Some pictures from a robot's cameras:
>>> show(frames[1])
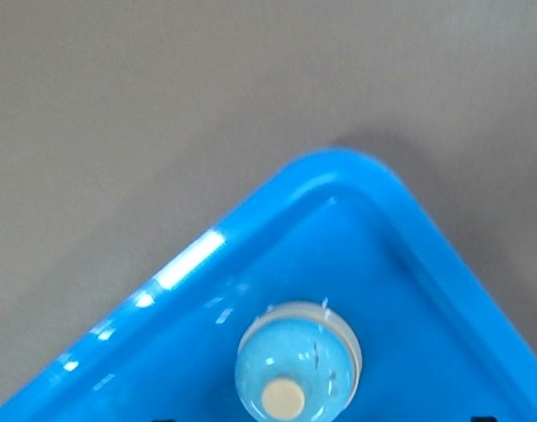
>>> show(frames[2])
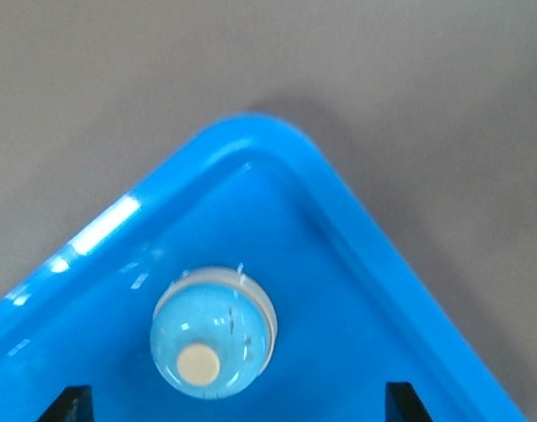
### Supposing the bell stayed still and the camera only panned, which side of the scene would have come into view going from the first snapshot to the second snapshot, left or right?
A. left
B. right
B

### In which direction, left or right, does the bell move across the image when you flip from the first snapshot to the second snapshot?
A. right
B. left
B

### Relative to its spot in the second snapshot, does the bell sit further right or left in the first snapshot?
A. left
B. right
B

